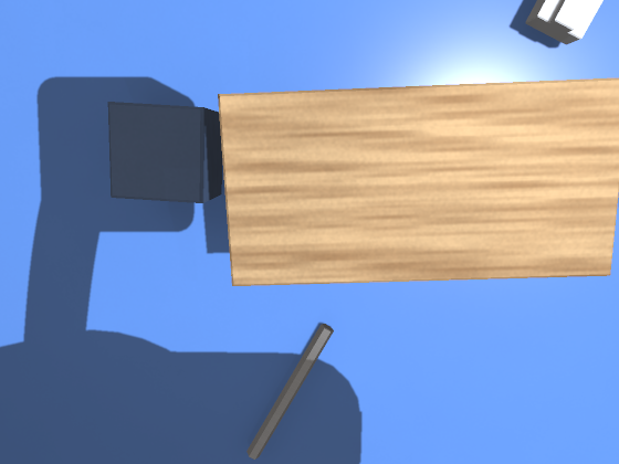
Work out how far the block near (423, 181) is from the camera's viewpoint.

8.3cm

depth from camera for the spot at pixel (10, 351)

13.5cm

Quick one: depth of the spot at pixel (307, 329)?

13.1cm

